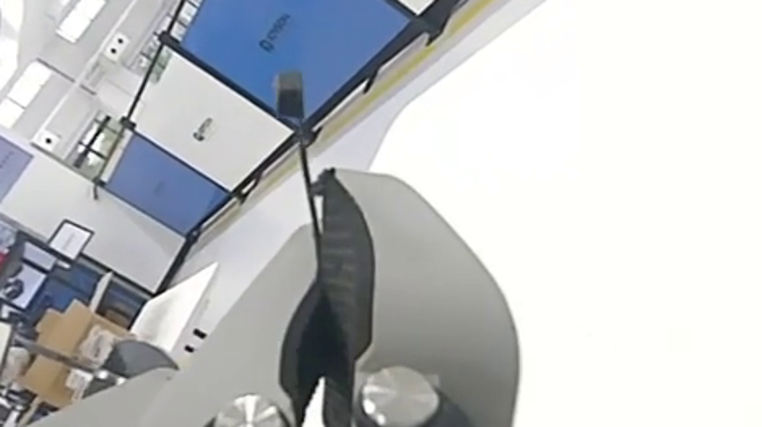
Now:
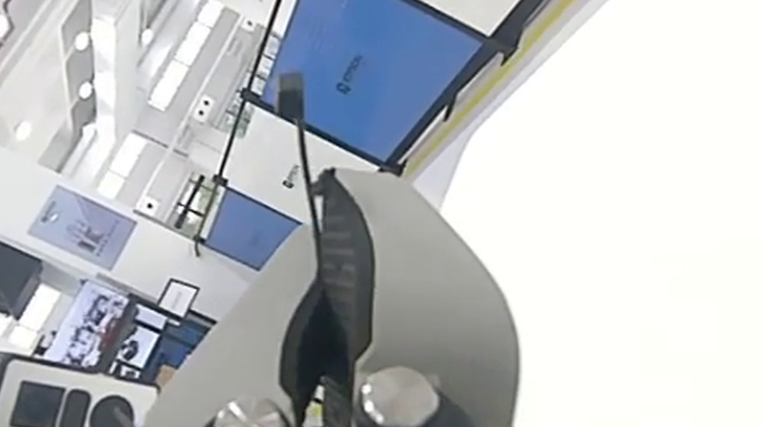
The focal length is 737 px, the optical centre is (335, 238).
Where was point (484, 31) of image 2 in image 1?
[414, 9]
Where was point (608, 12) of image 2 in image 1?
[554, 3]
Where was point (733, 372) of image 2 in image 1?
[657, 377]
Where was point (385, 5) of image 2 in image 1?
out of view
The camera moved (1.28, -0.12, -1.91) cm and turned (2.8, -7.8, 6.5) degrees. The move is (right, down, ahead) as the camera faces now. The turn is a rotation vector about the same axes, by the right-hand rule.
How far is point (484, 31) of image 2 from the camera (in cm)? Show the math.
Match in image 1: (414, 9)
Lens distortion: small
Corrected for the turn = (414, 9) rotated by (-2.8, 7.8, -6.5) degrees = (491, 30)
Shift in x = 491 - 484 = 7 px, too small to triangulate
Depth by eye ≈ 330.7 cm
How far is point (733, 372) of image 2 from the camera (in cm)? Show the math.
Match in image 1: (657, 377)
Lens distortion: small
Corrected for the turn = (657, 377) rotated by (-2.8, 7.8, -6.5) degrees = (806, 380)
Shift in x = 806 - 733 = 73 px
Pixels from centre = 806 - 335 = 471 px
Depth = (focal length · move right - pixels from centre · move ahead) / shift = (737 · 1.28 - 471 · (-1.91)) / 73 = (943.36 - (-899.61)) / 73 = 1842.97 / 73 = 25.2 cm
